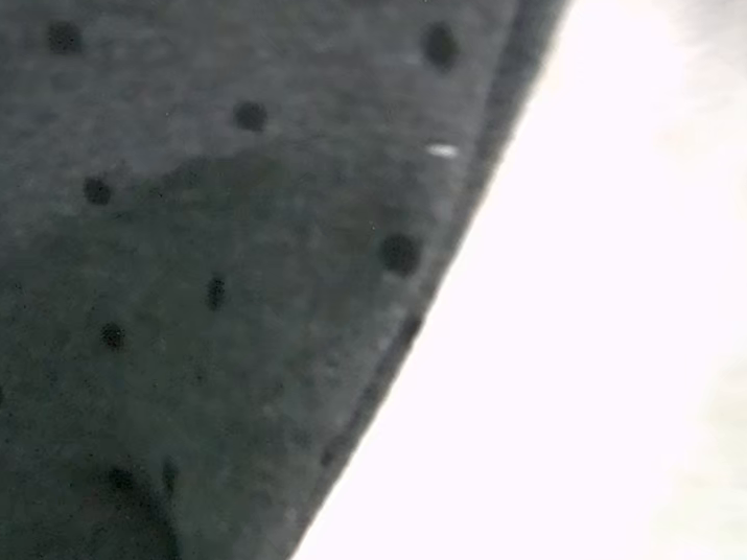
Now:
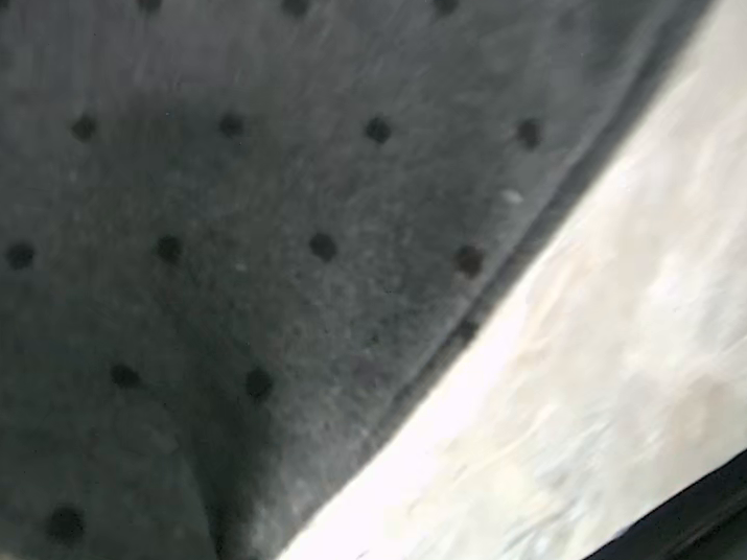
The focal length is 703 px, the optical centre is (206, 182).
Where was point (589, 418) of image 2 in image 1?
out of view
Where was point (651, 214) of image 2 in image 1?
out of view
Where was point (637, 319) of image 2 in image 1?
out of view
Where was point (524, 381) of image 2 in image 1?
out of view
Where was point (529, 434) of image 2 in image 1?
out of view
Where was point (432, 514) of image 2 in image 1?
out of view
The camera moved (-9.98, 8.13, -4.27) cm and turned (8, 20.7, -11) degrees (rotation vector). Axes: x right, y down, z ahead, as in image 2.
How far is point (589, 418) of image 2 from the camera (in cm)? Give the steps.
Same point in image 1: out of view, so can't triangulate
Depth by eye ≈ 26.4 cm
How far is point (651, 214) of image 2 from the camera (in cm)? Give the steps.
Same point in image 1: out of view, so can't triangulate
Depth by eye ≈ 24.7 cm
